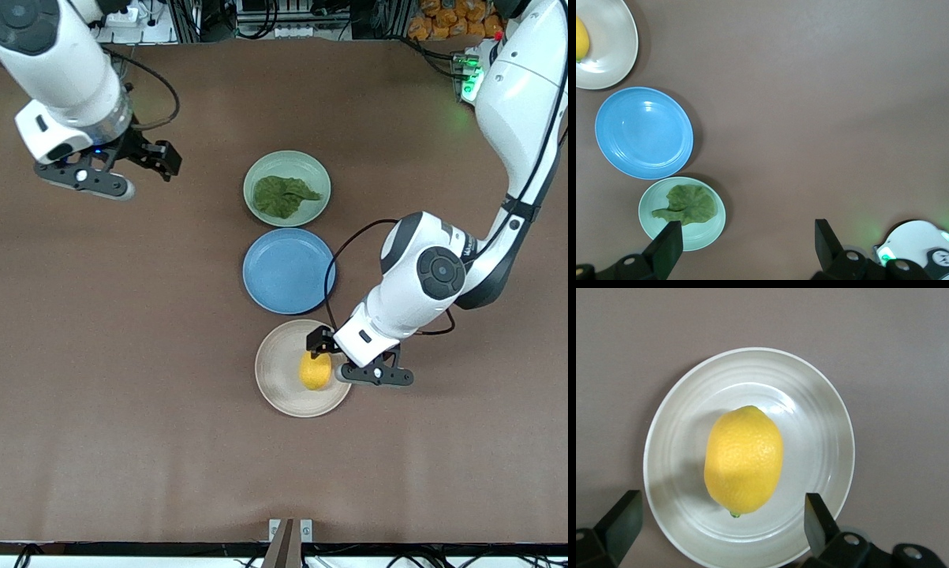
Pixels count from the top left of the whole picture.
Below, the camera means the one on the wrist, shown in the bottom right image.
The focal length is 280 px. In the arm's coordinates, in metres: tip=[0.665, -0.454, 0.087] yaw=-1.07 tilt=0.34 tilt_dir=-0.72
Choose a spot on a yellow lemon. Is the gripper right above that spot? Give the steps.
Yellow lemon: pixel (744, 458)
Where the gripper would land: (709, 487)
Error right in the picture: about 0.021 m
Error up in the picture: about 0.022 m
Picture right, in the arm's axes = (cos(yaw), sin(yaw)) = (cos(-1.07), sin(-1.07)) = (0.480, -0.877)
Picture up, in the arm's axes = (-sin(yaw), cos(yaw)) = (0.877, 0.480)
Move = error right * picture right + error up * picture up = 0.021 * (0.480, -0.877) + 0.022 * (0.877, 0.480) = (0.029, -0.008) m
Goal = tip + move = (0.665, -0.454) + (0.029, -0.008) = (0.694, -0.462) m
Length of the move = sqrt(0.029^2 + (-0.008)^2) = 0.030 m
Lined up (within 0.02 m)? 0.030 >= 0.02, so no
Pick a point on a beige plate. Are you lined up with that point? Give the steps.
Beige plate: pixel (817, 434)
Where the gripper would land: (709, 487)
Error right in the picture: about 0.115 m
Error up in the picture: about 0.032 m
Picture right, in the arm's axes = (cos(yaw), sin(yaw)) = (cos(-1.07), sin(-1.07)) = (0.480, -0.877)
Picture up, in the arm's axes = (-sin(yaw), cos(yaw)) = (0.877, 0.480)
Move = error right * picture right + error up * picture up = 0.115 * (0.480, -0.877) + 0.032 * (0.877, 0.480) = (0.083, -0.085) m
Goal = tip + move = (0.665, -0.454) + (0.083, -0.085) = (0.748, -0.539) m
Length of the move = sqrt(0.083^2 + (-0.085)^2) = 0.119 m
Lined up (within 0.02 m)? 0.119 >= 0.02, so no
